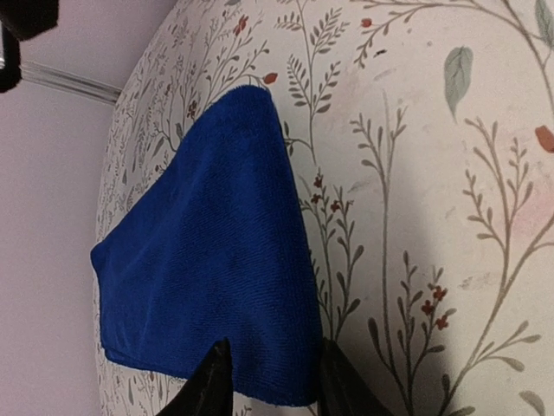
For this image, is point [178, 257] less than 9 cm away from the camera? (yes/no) no
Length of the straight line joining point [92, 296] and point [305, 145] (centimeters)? approximately 50.2 cm
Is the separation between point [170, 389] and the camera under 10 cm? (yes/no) no
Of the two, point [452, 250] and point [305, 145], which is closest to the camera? point [452, 250]
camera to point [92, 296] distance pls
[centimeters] approximately 44.1 cm
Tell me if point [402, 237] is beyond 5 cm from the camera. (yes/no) yes
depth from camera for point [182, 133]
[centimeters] approximately 22.4 cm
